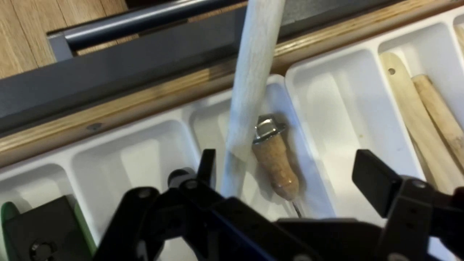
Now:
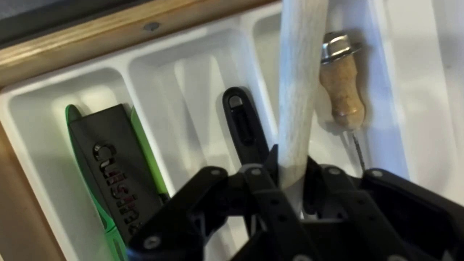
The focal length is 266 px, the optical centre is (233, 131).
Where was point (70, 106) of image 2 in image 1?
[7, 203]
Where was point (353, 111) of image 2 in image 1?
[288, 182]
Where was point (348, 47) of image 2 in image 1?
[274, 128]
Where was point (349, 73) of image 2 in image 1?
[278, 150]
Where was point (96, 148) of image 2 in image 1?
[34, 247]
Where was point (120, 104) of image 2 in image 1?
[63, 196]
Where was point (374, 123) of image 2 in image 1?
[308, 191]
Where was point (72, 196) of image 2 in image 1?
out of view
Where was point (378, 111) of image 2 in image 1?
[309, 180]
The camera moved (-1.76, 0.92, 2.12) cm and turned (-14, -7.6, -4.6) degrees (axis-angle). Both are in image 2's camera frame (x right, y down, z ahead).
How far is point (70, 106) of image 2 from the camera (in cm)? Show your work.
In image 1: (7, 203)
Lens distortion: small
Without the rotation = (7, 203) rotated by (14, 7.6, 4.6) degrees = (65, 118)
Disparity in y = 118 - 106 = 12 px
Pixels from centre = 118 - 131 = -13 px
Depth = (focal length * move down - pixels from centre * move ahead) / disparity = (266 * 0.92 - (-13) * 2.12) / 12 = (244.72 - (-27.56)) / 12 = 272.28 / 12 = 22.7 cm
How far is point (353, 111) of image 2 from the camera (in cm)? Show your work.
In image 1: (288, 182)
Lens distortion: small
Without the rotation = (288, 182) rotated by (14, 7.6, 4.6) degrees = (323, 123)
Disparity in x = 323 - 353 = -30 px
Pixels from centre = 323 - 233 = 90 px
Depth = (focal length * move right - pixels from centre * move ahead) / disparity = (266 * (-1.76) - 90 * 2.12) / (-30) = (-468.16 - 190.8) / (-30) = -658.96 / (-30) = 22.0 cm
